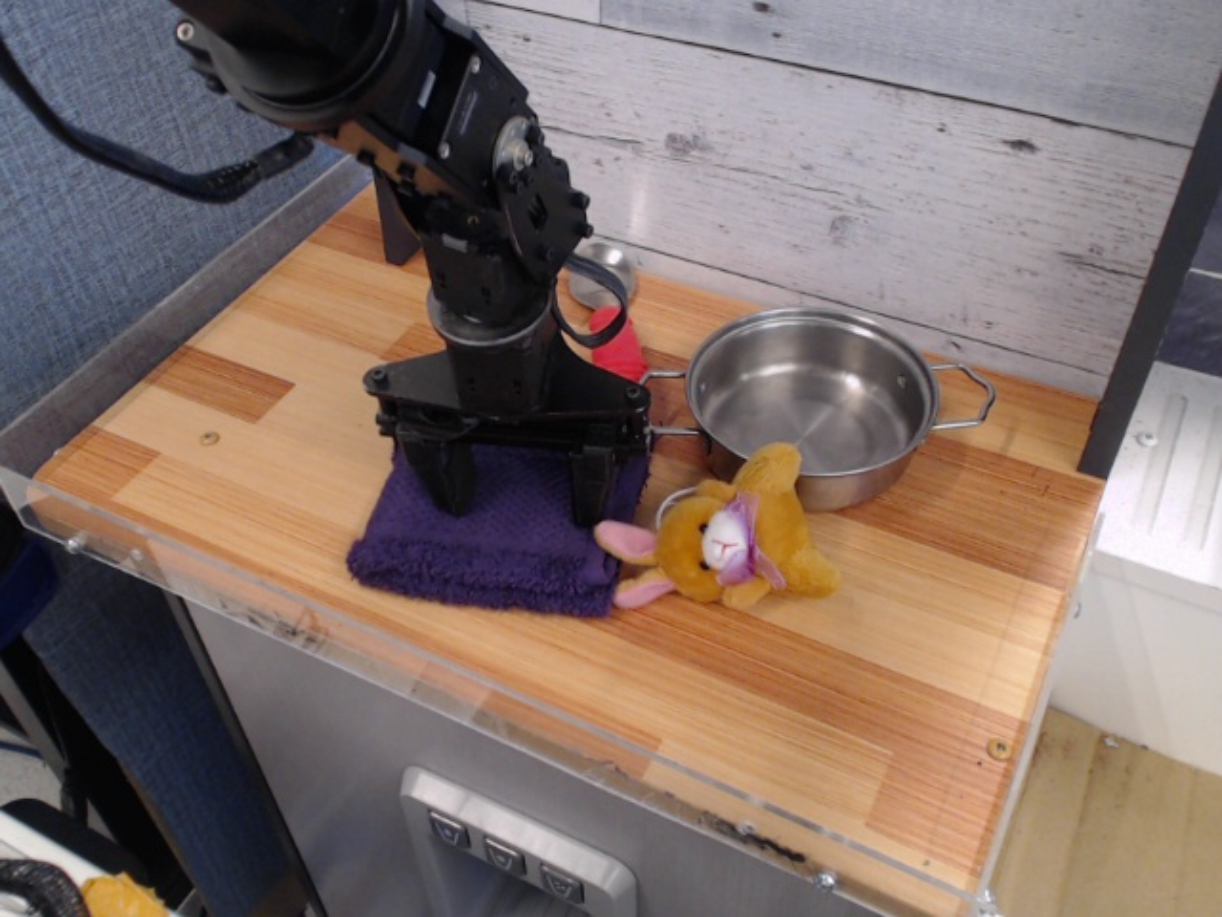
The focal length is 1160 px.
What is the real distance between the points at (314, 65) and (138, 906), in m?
0.18
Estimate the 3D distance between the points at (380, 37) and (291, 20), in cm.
2.2
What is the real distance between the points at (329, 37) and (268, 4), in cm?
2.0
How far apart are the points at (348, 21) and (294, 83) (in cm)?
1.6
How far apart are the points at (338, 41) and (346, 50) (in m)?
0.003
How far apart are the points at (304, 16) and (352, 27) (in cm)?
1.2
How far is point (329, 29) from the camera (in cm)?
23.0
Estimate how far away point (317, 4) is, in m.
0.23
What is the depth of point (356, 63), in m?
0.24
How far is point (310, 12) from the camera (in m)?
0.22
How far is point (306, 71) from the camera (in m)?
0.23
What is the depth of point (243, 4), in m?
0.21
